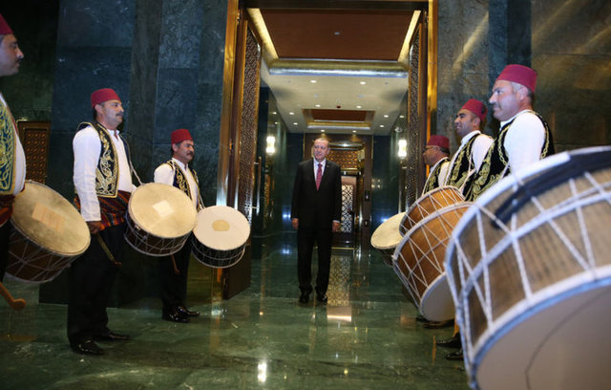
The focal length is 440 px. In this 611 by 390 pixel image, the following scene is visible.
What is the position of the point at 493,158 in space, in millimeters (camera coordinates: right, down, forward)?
(954, -187, 2213)

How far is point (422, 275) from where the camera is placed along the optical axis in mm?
1651

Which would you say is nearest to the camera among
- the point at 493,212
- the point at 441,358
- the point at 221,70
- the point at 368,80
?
the point at 493,212

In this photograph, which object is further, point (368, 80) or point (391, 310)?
point (368, 80)

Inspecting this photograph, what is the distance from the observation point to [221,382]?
208 cm

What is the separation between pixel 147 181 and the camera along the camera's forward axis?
14.0ft

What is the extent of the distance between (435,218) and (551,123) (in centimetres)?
276

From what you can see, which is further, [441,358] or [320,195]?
[320,195]

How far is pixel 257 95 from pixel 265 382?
4.24 meters

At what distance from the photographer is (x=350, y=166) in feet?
50.3

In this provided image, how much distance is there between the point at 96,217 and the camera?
2.57 m

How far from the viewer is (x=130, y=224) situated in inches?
112

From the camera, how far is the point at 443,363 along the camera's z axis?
2.52 m

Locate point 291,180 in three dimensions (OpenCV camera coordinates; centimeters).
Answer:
(-46, -49, 1441)

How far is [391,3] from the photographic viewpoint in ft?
15.3

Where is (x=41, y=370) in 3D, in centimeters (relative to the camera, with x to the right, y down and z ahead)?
(-131, 87, 216)

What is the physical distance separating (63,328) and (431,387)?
245cm

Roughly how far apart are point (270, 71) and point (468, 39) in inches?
196

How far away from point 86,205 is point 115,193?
0.25m

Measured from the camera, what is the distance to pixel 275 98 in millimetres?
10664

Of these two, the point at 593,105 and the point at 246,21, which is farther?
the point at 246,21

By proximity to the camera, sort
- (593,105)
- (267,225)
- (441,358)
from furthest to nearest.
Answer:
1. (267,225)
2. (593,105)
3. (441,358)

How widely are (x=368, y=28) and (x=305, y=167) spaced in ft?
10.9
